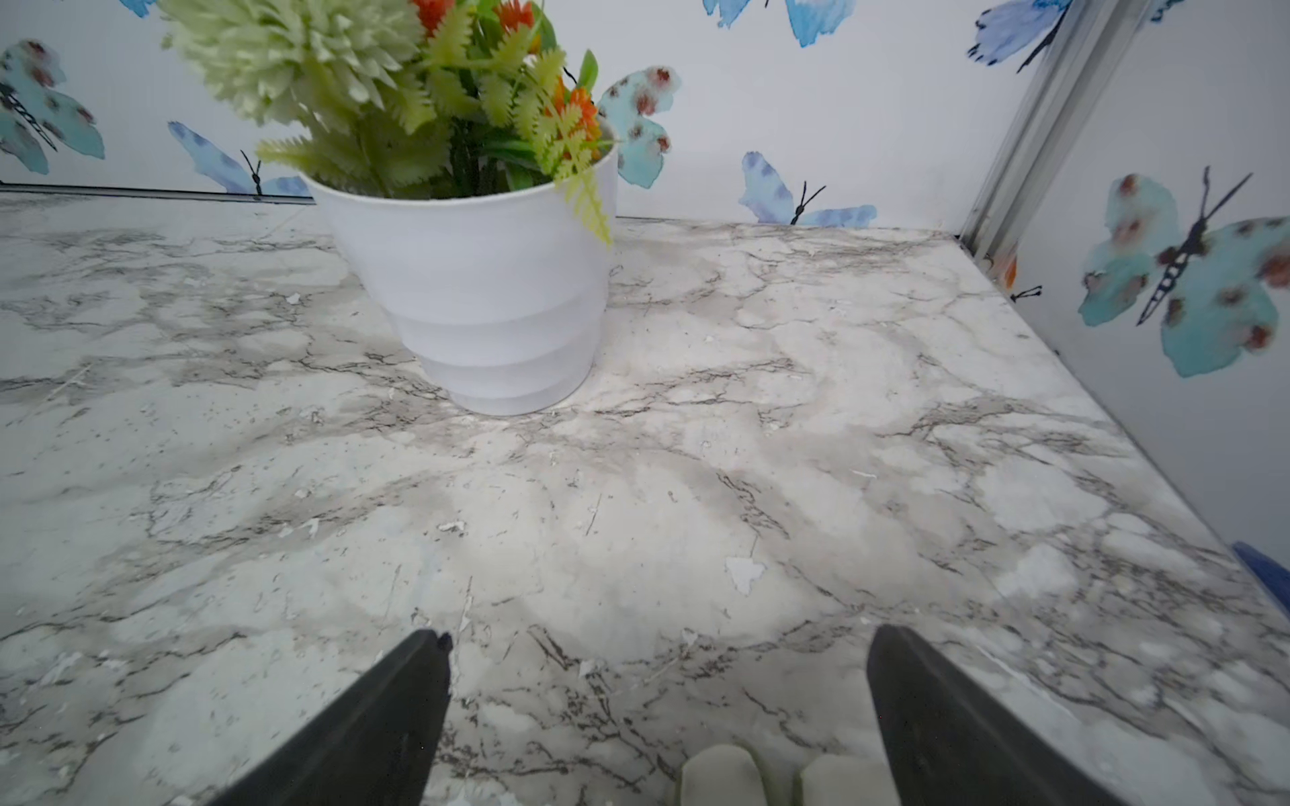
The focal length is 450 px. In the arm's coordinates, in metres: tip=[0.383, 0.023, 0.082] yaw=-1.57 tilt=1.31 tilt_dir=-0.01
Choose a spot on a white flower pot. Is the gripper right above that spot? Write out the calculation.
White flower pot: pixel (486, 273)
Spot straight below the gripper: (639, 755)
Error right in the picture ~ -0.061 m
Error up in the picture ~ 0.116 m
Picture right, in the arm's axes = (cos(yaw), sin(yaw)) = (cos(-1.57), sin(-1.57)) = (0.001, -1.000)
Picture up, in the arm's axes = (-sin(yaw), cos(yaw)) = (1.000, 0.001)
Move = error right * picture right + error up * picture up = -0.061 * (0.001, -1.000) + 0.116 * (1.000, 0.001) = (0.116, 0.061) m
Goal = tip + move = (0.383, 0.023) + (0.116, 0.061) = (0.499, 0.084) m
Distance to move = sqrt(0.116**2 + 0.061**2) = 0.131 m
Lined up (within 0.02 m)? 0.131 >= 0.02, so no
